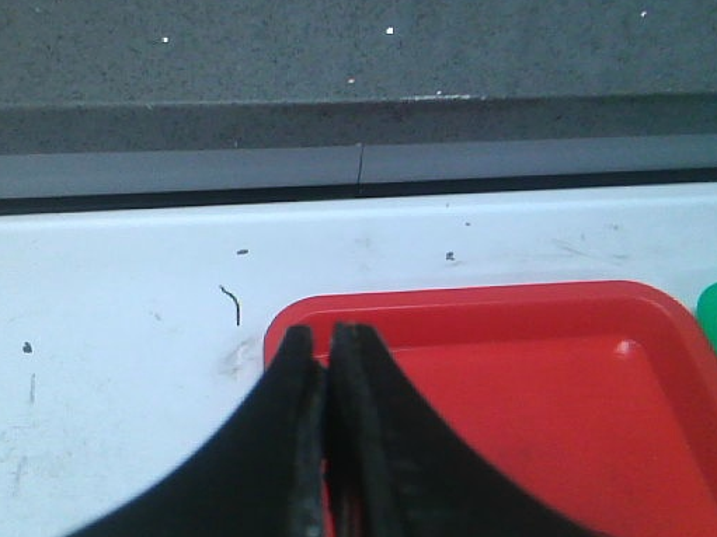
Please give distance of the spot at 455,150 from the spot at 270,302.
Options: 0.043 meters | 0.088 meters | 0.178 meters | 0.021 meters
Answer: 0.178 meters
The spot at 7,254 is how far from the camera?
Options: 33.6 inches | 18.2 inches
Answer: 18.2 inches
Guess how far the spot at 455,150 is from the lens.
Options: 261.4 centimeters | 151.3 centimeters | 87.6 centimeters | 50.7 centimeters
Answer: 50.7 centimeters
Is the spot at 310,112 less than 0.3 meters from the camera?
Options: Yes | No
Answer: No
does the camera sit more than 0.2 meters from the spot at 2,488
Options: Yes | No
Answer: Yes
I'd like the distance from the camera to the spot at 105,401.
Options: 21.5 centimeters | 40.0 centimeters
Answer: 40.0 centimeters
